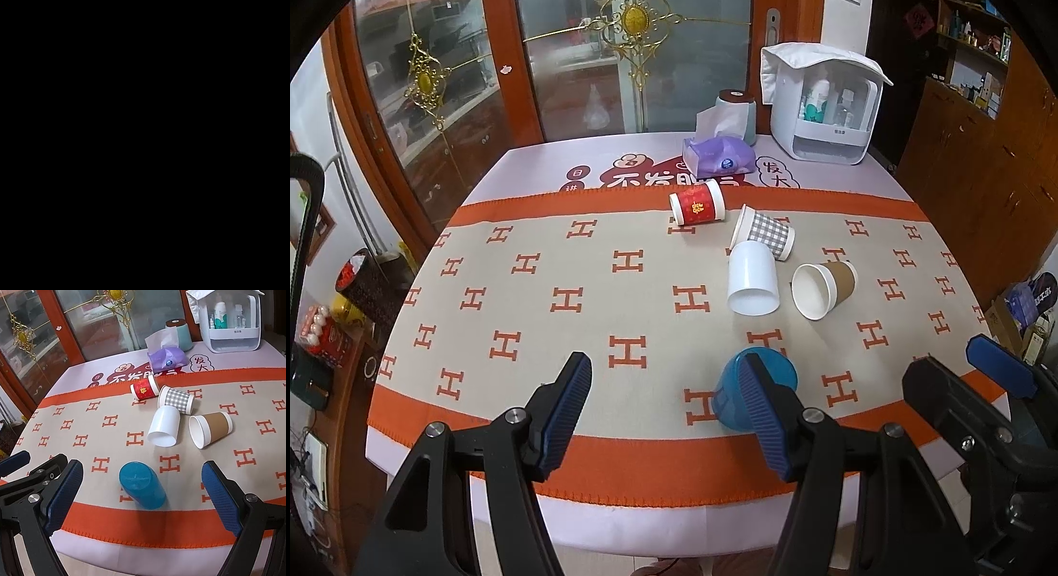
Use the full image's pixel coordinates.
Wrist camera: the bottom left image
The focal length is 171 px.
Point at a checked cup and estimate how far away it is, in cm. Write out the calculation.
Pixel: (176, 399)
Edges: (158, 396), (192, 404)
Span in the image = √((192 - 158)² + (404 - 396)²) = 35 px
Real span ≈ 9.1 cm
Distance from the camera = focal length · real span / span in the image = 171 · 9.1 / 35 = 44.5 cm
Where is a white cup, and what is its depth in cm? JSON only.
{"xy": [164, 429], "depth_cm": 37.3}
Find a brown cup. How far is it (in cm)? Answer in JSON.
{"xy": [210, 429], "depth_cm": 33.8}
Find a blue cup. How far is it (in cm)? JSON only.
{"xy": [142, 489], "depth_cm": 24.8}
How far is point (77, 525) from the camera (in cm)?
31.6
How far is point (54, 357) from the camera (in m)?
1.034
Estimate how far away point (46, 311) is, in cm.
68.3
